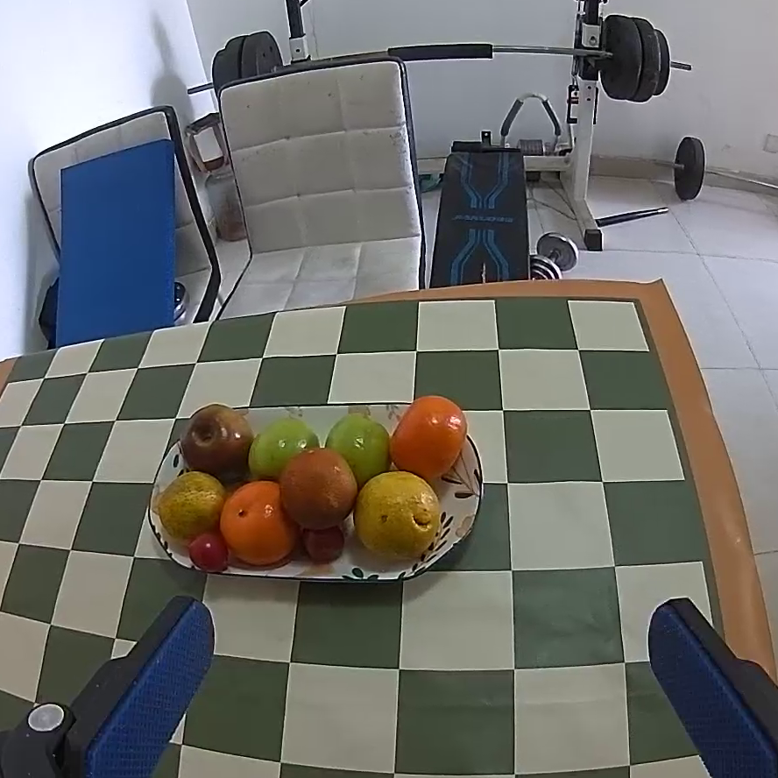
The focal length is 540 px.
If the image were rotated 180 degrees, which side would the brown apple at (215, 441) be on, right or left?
right
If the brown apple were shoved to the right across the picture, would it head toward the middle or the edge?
the middle
